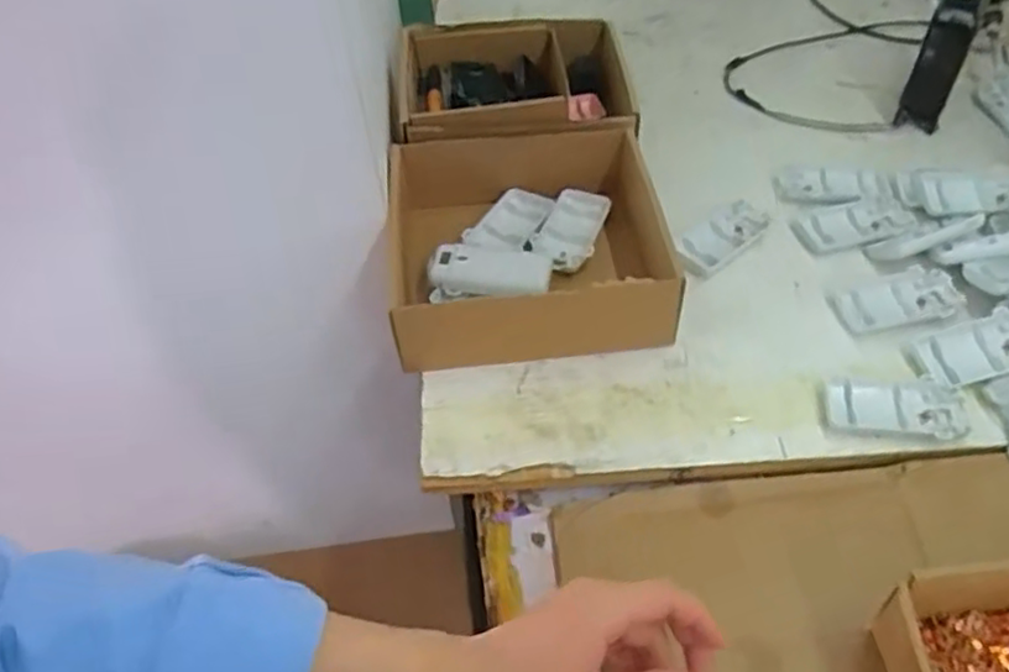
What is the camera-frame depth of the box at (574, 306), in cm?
62.4
